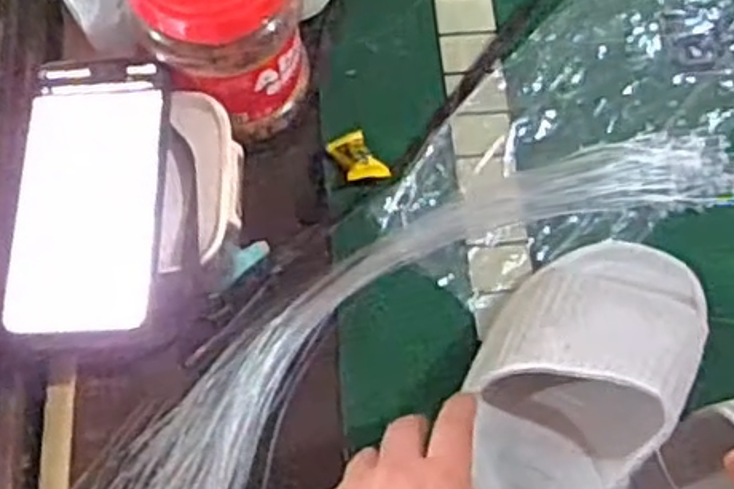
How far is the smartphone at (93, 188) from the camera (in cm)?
49.4
